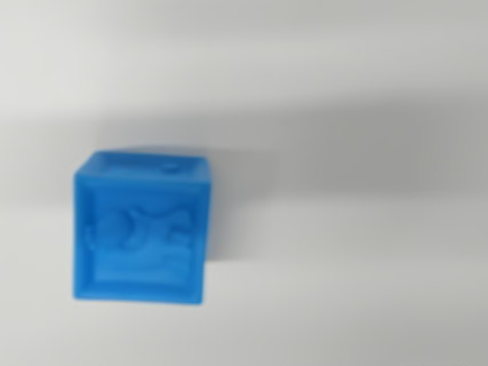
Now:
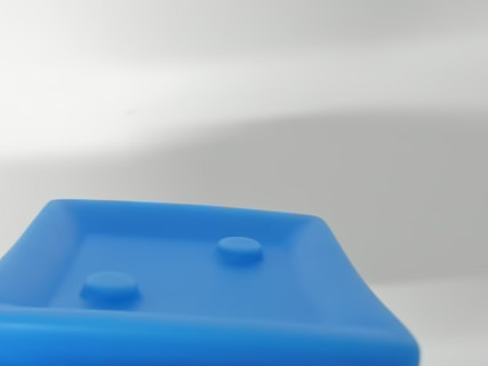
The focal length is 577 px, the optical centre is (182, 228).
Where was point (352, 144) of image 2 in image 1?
[440, 152]
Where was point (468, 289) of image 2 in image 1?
out of view
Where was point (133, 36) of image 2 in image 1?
[294, 71]
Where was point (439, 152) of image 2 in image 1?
out of view
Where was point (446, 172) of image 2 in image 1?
out of view
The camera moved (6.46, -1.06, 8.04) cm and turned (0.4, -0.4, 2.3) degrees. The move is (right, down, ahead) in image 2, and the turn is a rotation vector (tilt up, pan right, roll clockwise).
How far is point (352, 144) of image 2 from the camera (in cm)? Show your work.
Same point in image 1: (440, 152)
Lens distortion: small
With the camera's turn undone = (440, 152) rotated by (-0.4, 0.4, -2.3) degrees = (441, 145)
Disparity in x = 441 − 352 = 89 px
Pixels from centre = 441 − 182 = 259 px
Depth = (focal length × move right − pixels from centre × move ahead) / disparity = (577 × 6.46 − 259 × 8.04) / 89 = (3727.42 − 2082.36) / 89 = 1645.06 / 89 = 18.5 cm
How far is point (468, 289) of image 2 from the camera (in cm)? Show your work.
Same point in image 1: out of view, so can't triangulate
Depth by eye ≈ 20.4 cm
